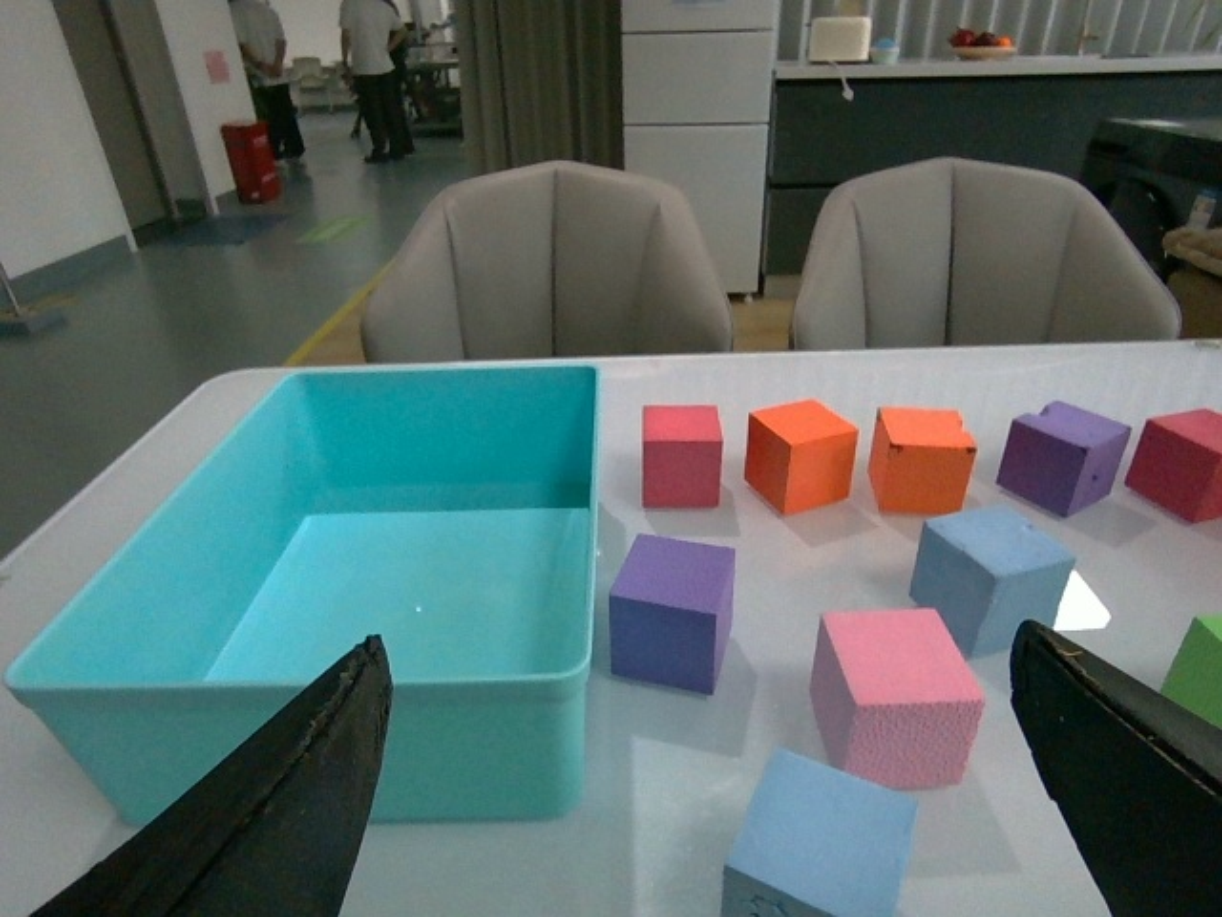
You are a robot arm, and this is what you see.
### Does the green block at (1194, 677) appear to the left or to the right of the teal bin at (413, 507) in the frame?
right

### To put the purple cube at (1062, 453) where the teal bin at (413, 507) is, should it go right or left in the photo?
left

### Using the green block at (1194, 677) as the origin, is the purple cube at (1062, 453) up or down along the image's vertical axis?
up

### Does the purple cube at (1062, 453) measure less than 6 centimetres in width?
no

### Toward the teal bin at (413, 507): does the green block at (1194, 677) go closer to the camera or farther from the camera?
farther

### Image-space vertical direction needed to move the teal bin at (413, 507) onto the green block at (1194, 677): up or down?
down

